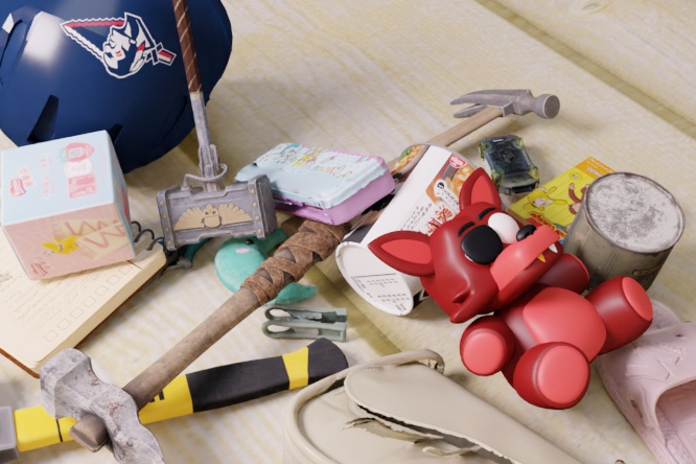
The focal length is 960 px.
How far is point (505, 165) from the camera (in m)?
0.990
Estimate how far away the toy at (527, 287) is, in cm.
77.5
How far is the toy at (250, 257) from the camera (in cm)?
89.3
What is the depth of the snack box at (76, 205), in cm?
84.4
